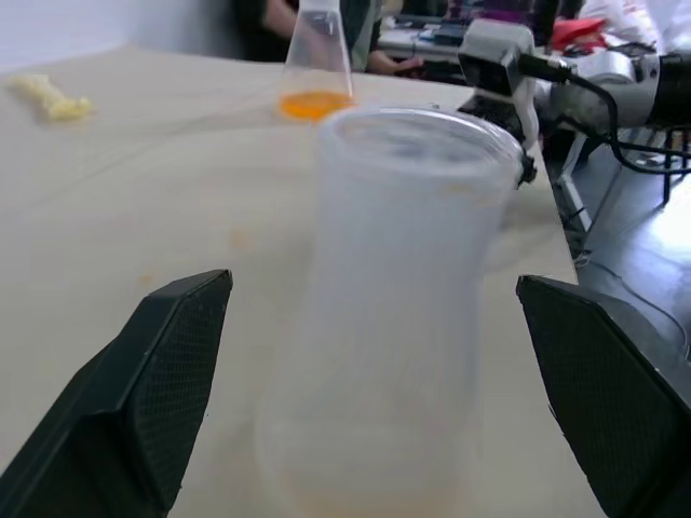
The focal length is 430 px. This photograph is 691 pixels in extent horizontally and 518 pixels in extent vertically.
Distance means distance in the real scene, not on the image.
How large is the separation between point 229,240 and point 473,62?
232 mm

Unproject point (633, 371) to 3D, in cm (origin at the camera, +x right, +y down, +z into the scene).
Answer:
(4.4, 1.7, 6.2)

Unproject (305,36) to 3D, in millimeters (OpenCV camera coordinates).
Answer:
(-46, -256, 480)

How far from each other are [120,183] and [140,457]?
1.201 feet

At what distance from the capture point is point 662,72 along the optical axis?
0.337 m

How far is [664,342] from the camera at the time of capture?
64 millimetres

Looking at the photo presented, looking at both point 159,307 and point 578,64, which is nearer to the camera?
point 159,307

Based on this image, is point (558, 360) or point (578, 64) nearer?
point (558, 360)

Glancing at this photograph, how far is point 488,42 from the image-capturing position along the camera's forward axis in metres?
0.313

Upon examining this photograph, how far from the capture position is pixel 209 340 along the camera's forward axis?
8.5 cm

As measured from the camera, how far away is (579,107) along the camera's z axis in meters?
0.360

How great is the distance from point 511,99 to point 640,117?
0.120m

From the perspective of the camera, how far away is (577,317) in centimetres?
7.7

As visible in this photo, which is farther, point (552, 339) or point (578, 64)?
point (578, 64)

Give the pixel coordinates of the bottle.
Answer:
(394, 302)

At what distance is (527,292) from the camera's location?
101 mm

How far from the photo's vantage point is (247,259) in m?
0.273
